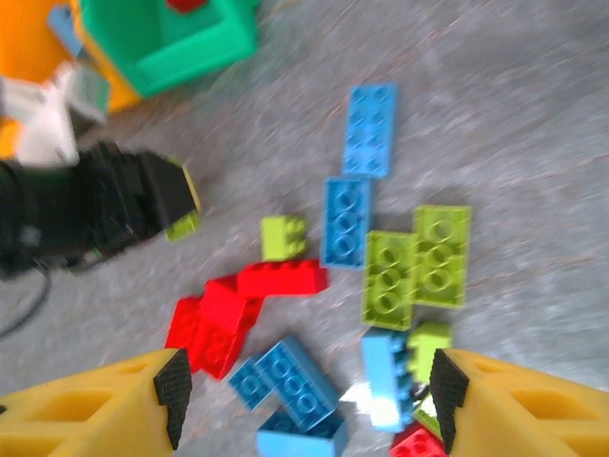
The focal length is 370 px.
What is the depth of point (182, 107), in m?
0.35
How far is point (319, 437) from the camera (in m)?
0.27
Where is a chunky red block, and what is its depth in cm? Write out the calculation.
Location: (290, 278)
Opposite edges: (237, 281), (328, 276)
Apparent span = sqrt((328 - 237)**2 + (281 - 276)**2) = 91 px
Physical span ~ 7.0 cm
Distance from the camera = focal length * physical span / apparent span = 370 * 7.0 / 91 = 28.5 cm
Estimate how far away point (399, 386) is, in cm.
24.5
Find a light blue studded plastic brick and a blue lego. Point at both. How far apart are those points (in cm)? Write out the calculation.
Light blue studded plastic brick: at (280, 438), depth ~ 27.8 cm
Blue lego: at (383, 347), depth ~ 24.5 cm
Offset in the image plane ~ 10.7 cm
Depth offset = 27.8 - 24.5 = 3.3 cm
Straight-line distance = sqrt(offset in the image plane**2 + depth offset**2) = sqrt(10.7**2 + 3.3**2) = 11.2 cm
